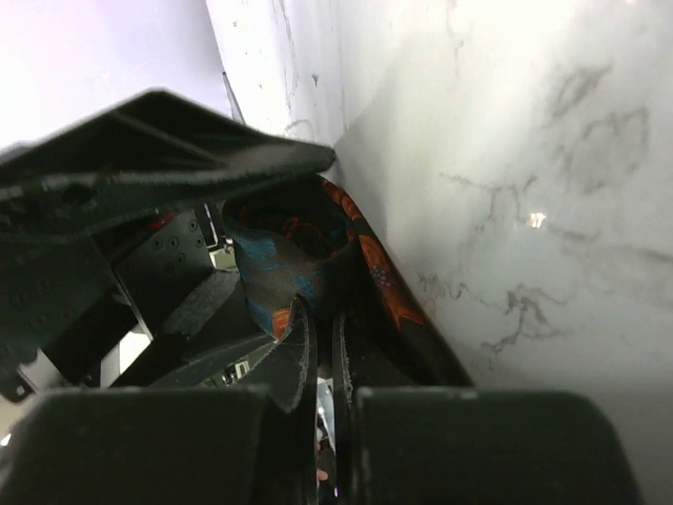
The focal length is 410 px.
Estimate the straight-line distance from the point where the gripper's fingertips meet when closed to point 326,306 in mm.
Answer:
23

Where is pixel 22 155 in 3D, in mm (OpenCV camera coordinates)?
(-93, -29, 122)

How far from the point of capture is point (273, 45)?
0.654 ft

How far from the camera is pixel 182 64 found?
0.70 metres

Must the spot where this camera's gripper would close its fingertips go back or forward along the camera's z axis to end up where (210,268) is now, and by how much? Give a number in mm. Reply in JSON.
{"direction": "forward", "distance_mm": 66}

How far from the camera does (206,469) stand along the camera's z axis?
1.20 inches

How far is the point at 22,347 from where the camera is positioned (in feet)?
0.44

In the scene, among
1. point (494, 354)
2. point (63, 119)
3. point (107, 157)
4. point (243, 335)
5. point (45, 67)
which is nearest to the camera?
point (494, 354)

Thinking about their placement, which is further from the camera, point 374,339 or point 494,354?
point 374,339

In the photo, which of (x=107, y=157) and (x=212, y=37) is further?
(x=212, y=37)

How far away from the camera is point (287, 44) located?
168 millimetres

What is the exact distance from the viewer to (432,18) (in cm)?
6.5

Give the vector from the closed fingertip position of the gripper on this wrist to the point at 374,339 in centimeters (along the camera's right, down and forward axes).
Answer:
(1.4, 0.5, -2.8)

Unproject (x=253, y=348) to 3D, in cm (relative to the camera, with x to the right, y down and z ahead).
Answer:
(-3.5, 4.2, 17.9)

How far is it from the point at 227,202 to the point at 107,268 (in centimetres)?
5.5

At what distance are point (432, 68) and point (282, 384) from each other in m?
0.06

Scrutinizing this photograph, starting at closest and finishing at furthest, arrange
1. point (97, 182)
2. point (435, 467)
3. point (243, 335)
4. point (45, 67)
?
point (435, 467) < point (97, 182) < point (243, 335) < point (45, 67)

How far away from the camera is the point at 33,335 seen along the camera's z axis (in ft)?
0.45

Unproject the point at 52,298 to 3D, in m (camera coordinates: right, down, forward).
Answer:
(-0.099, 0.016, 0.142)

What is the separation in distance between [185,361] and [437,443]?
0.513 ft

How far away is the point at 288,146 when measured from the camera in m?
0.14

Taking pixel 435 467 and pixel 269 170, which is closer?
pixel 435 467

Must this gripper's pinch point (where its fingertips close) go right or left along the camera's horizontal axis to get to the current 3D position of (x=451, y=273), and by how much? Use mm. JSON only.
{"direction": "right", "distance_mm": 27}

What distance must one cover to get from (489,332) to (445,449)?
51mm

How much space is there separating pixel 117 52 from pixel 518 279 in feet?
2.52

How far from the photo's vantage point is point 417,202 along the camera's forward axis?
0.09 meters

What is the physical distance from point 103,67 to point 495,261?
774 millimetres
